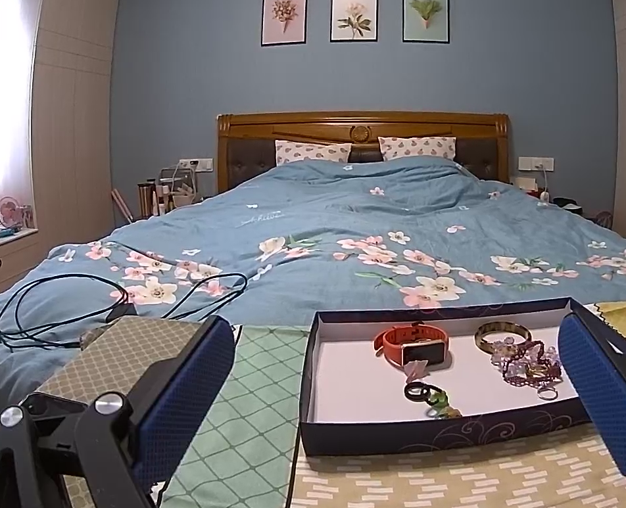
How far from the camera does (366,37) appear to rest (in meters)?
2.22

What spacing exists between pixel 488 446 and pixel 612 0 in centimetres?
310.9

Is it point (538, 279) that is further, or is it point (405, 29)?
point (405, 29)

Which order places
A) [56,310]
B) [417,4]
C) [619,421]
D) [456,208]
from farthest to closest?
[417,4]
[456,208]
[56,310]
[619,421]

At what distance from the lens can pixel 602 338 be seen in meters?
0.08

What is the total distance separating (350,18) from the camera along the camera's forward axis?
220.2 cm

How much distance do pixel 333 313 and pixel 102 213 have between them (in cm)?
276.5

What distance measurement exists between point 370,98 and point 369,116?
0.13m

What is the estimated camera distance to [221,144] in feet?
8.09

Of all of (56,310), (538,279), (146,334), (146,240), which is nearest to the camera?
(146,334)

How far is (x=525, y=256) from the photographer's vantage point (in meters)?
0.97

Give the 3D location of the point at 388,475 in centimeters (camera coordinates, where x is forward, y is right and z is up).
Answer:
(24.1, 4.3, -15.1)

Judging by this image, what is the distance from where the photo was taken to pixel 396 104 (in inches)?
90.85

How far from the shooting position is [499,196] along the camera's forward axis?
68.88 inches

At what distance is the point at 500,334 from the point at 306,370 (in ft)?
0.74

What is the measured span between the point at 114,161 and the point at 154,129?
1.438 feet

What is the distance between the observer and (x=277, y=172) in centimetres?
213.5

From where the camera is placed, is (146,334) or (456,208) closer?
(146,334)

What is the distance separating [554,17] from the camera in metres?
1.96

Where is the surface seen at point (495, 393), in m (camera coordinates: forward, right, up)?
(0.312, 0.151, -0.126)

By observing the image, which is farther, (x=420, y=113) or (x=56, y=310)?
(x=420, y=113)

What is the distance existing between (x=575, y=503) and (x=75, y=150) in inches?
113.84

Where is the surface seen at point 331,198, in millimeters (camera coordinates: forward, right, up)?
(1576, 72, 218)
